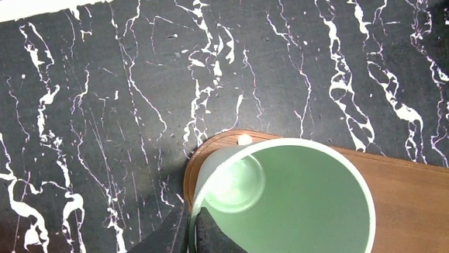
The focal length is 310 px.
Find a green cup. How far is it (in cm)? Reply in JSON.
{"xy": [289, 199], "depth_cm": 19.8}
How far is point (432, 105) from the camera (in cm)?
31.1
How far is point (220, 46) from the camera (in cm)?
29.3
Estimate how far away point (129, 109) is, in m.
0.286
